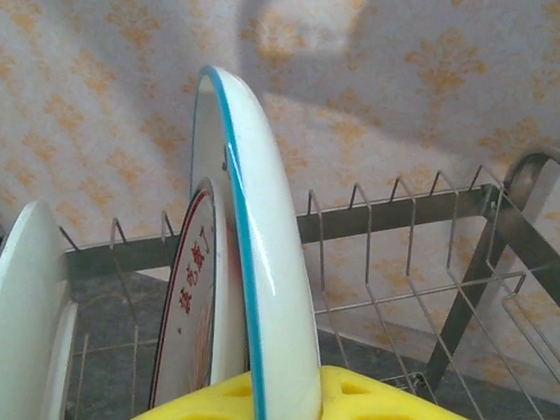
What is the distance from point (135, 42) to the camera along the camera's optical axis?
1.429 ft

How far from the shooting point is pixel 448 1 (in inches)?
12.04

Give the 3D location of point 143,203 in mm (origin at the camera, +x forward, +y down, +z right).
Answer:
(604, -9, -185)

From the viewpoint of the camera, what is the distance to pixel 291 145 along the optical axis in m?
0.442

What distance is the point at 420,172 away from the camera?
403 millimetres

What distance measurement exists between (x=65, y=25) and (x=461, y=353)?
1.923 feet

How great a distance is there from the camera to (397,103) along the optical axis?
369 mm

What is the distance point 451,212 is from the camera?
31.2 cm

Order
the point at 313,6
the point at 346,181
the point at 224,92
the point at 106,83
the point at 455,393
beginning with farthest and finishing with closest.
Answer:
1. the point at 455,393
2. the point at 106,83
3. the point at 346,181
4. the point at 313,6
5. the point at 224,92

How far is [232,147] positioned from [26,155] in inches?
25.68

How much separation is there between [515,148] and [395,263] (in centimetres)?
18.7

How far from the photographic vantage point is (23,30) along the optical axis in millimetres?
482

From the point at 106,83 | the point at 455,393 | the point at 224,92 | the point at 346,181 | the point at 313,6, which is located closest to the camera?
the point at 224,92

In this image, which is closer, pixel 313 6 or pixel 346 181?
pixel 313 6

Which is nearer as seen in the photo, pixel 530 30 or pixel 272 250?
pixel 272 250

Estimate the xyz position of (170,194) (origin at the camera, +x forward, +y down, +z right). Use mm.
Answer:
(568, -20, -139)

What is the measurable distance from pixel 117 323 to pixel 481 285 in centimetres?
51.0

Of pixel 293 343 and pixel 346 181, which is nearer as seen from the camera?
pixel 293 343

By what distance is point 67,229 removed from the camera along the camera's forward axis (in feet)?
2.396

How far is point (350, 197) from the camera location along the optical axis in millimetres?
455

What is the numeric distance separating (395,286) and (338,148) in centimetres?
19.3

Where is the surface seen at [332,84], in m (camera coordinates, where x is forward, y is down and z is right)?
(0.382, -0.108, 0.045)

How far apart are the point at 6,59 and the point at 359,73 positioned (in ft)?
1.373
